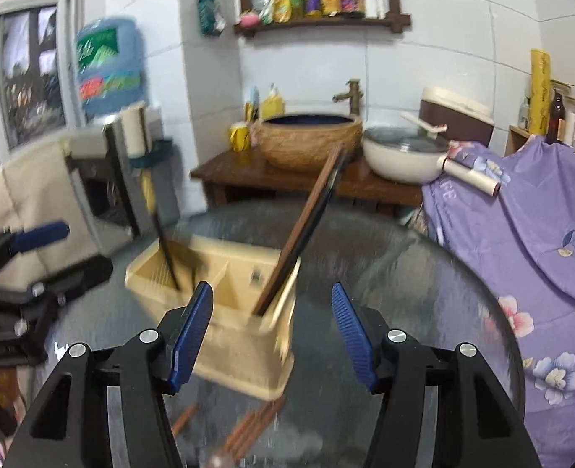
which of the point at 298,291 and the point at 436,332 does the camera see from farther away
The point at 298,291
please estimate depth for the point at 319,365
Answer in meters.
0.286 metres
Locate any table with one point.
328,424
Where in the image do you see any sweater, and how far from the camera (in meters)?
I can't find the sweater in this picture.
